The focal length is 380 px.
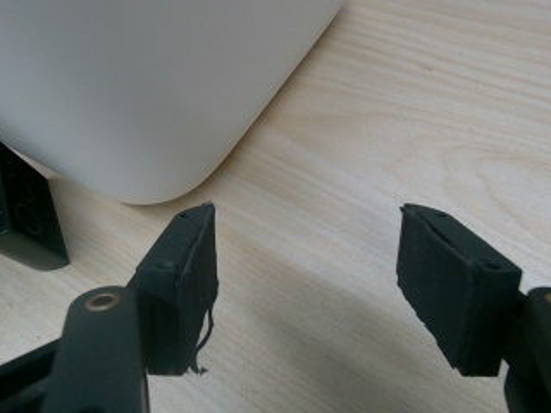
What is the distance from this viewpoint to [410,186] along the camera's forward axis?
0.142 meters

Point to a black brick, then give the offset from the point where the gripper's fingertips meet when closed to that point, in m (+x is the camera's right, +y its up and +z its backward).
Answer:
[2, 202], offset (-0.100, 0.008, -0.012)

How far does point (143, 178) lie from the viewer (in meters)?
0.126

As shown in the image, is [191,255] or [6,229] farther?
[6,229]

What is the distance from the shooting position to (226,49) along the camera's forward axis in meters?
0.119

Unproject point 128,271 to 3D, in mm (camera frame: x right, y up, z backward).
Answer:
(-55, -24, -141)

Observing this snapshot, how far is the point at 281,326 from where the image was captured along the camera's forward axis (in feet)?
0.407

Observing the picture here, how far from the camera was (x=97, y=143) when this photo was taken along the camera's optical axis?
11.1cm

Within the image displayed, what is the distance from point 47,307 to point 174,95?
0.093 m

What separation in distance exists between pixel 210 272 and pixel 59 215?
4.07 inches

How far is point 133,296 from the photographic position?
2.53 inches

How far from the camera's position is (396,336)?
0.387 ft

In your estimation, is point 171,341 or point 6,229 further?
point 6,229

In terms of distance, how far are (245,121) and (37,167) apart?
100 mm

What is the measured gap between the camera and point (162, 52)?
101 millimetres

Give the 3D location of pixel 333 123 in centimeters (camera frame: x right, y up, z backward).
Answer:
(2.5, 3.6, -16.1)

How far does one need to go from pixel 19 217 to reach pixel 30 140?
0.029m

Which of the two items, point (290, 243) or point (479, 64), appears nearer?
point (290, 243)
